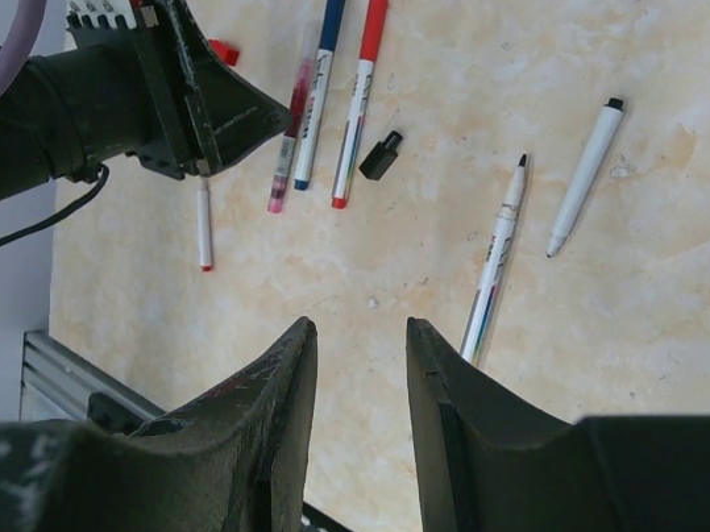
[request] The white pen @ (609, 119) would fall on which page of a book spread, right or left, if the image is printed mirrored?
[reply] Left.
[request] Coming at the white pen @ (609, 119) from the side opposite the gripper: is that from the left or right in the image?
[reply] Right.
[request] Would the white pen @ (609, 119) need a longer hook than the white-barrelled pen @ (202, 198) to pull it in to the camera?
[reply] No.
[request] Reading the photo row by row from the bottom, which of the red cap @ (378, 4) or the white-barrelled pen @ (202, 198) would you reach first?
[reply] The white-barrelled pen.
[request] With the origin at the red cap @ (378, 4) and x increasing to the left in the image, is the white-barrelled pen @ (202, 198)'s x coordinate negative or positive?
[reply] Positive.
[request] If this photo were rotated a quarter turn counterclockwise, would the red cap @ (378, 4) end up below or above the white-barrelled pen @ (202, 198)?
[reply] Above.
